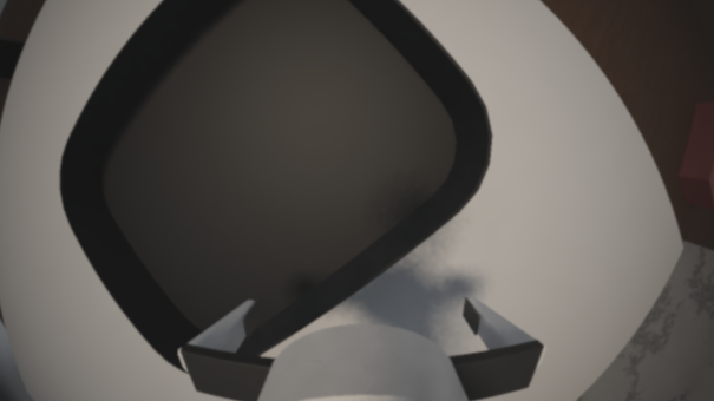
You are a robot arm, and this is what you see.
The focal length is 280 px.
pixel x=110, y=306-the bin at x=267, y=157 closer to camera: bin at x=267, y=157
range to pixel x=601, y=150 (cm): 18.9
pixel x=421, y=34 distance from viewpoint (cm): 13.3
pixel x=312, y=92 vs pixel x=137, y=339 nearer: pixel x=312, y=92
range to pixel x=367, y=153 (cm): 19.2
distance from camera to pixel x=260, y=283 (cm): 20.8
